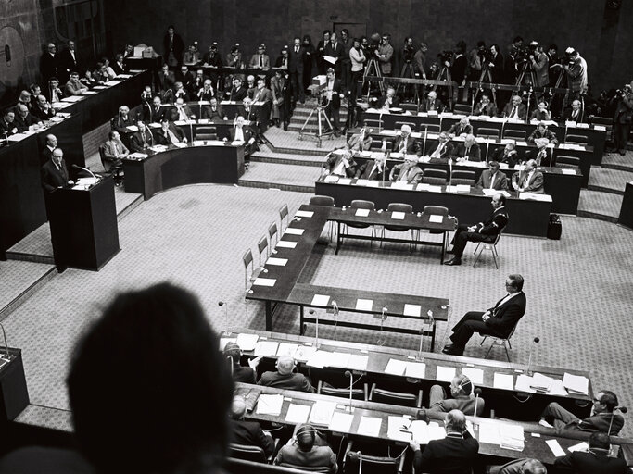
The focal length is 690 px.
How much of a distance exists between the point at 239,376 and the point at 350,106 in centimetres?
1242

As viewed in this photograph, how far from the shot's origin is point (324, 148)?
58.8 feet

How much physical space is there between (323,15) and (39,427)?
2255 centimetres

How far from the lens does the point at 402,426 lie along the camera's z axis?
22.4 ft

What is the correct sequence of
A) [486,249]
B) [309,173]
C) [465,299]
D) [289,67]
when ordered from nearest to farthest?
[465,299] < [486,249] < [309,173] < [289,67]

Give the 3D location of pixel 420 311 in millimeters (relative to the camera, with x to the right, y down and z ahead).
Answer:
(1345, 967, 9005)

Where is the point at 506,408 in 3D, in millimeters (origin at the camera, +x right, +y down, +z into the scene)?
(2105, 1905, 7716)

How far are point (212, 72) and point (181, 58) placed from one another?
2667 mm

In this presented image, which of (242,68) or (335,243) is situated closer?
(335,243)

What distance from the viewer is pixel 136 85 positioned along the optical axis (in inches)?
796

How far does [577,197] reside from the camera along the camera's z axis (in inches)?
560

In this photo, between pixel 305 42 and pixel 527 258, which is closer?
pixel 527 258

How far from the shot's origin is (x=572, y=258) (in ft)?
41.0

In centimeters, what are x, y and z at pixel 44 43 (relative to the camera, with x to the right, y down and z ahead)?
(-753, -534, 1899)

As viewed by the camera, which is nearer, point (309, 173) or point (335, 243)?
point (335, 243)

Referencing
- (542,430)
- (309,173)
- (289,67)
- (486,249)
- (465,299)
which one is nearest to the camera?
(542,430)

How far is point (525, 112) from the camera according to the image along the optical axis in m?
17.2

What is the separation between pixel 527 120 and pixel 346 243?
6.46 metres

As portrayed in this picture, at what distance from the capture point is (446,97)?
1992 centimetres

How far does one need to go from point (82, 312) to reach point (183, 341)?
15 cm

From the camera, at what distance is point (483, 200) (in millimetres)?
13168

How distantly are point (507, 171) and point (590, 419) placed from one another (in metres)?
8.17

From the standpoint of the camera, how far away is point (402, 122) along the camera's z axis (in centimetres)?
1720
